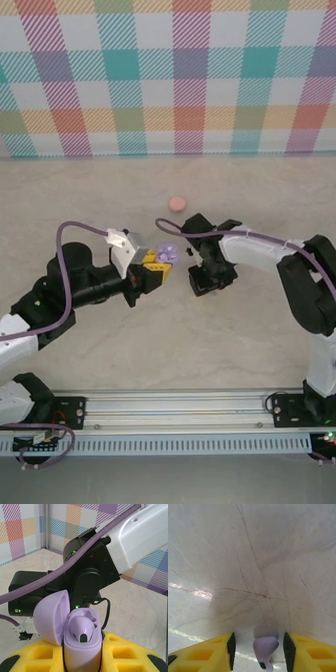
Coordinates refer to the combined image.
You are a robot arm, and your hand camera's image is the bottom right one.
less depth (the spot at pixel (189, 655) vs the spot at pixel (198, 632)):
spot at pixel (189, 655)
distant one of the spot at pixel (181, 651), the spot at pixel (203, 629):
spot at pixel (203, 629)
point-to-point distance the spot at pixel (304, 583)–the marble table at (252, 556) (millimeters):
33
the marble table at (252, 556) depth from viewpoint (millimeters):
73
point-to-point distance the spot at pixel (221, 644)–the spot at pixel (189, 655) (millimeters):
15
